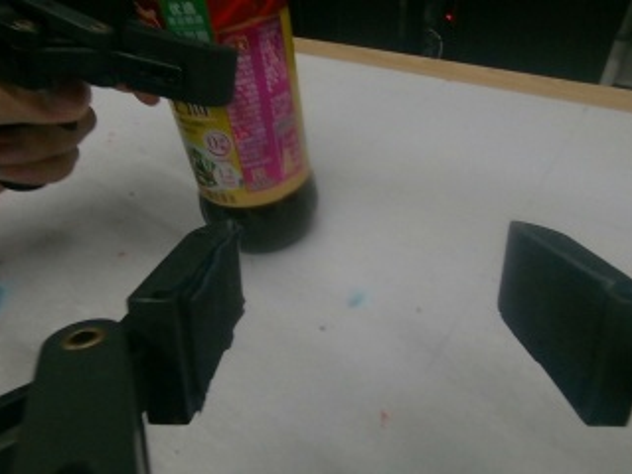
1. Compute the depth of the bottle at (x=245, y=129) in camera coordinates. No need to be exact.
19 cm.
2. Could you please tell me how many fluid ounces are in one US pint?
There are 16 US fluid ounces in one US pint.
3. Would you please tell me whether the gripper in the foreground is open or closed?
It is open.
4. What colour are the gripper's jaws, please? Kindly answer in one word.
Black
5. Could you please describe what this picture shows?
A labelled bottle of dark contents stands on a pale, lightly stained surface, with a hand and a black clamp-like tool beside it and black gripper jaws in the foreground.
